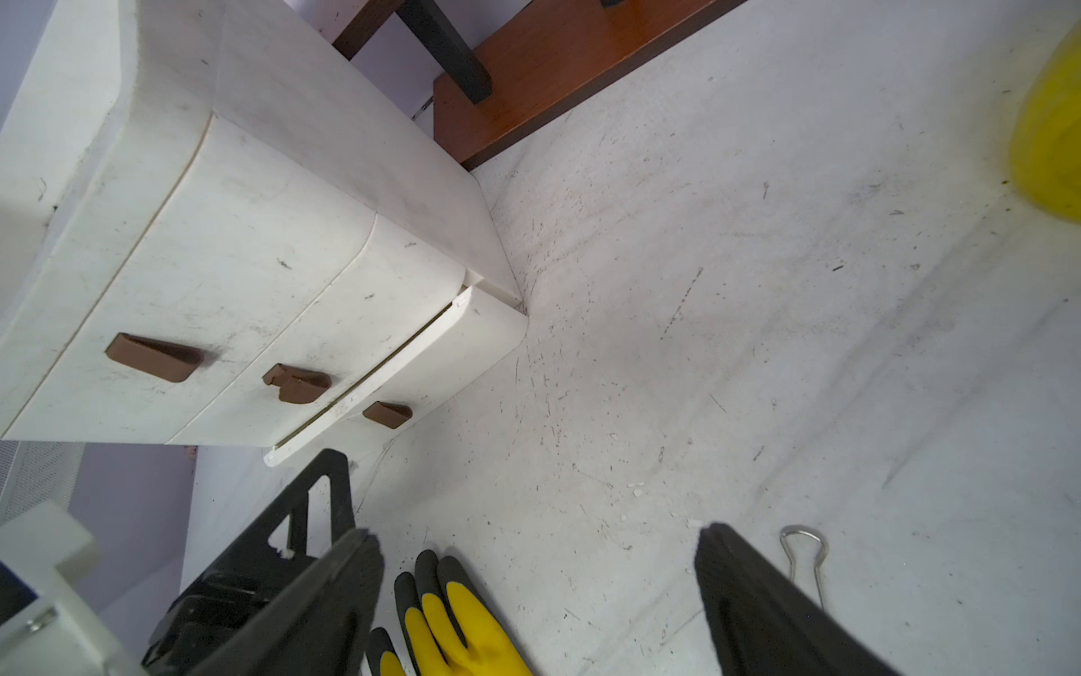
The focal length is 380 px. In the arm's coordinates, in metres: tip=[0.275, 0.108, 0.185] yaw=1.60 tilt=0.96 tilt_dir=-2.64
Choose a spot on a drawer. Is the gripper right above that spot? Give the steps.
Drawer: at (400, 283)
Going straight down, the gripper lands at: (687, 508)
Offset right in the image ≈ -0.130 m
Offset up in the image ≈ 0.121 m
Image right, in the arm's axes = (cos(yaw), sin(yaw)) = (cos(1.60), sin(1.60)) = (-0.029, 1.000)
Image up, in the arm's axes = (-sin(yaw), cos(yaw)) = (-1.000, -0.029)
Move = offset right × image right + offset up × image up = -0.130 × (-0.029, 1.000) + 0.121 × (-1.000, -0.029) = (-0.117, -0.134) m
Goal = tip + move = (0.275, 0.108) + (-0.117, -0.134) = (0.158, -0.026) m
Distance to move = √((-0.117)² + (-0.134)²) = 0.178 m
Lined up (within 0.02 m)? 0.178 ≥ 0.02, so no
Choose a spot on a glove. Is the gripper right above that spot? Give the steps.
Glove: at (463, 635)
Going straight down, the gripper lands at: (687, 508)
Offset right in the image ≈ -0.160 m
Offset up in the image ≈ -0.083 m
Image right, in the arm's axes = (cos(yaw), sin(yaw)) = (cos(1.60), sin(1.60)) = (-0.029, 1.000)
Image up, in the arm's axes = (-sin(yaw), cos(yaw)) = (-1.000, -0.029)
Move = offset right × image right + offset up × image up = -0.160 × (-0.029, 1.000) + (-0.083) × (-1.000, -0.029) = (0.088, -0.158) m
Goal = tip + move = (0.275, 0.108) + (0.088, -0.158) = (0.363, -0.050) m
Distance to move = √(0.088² + (-0.158)²) = 0.181 m
Lined up (within 0.02 m)? 0.181 ≥ 0.02, so no
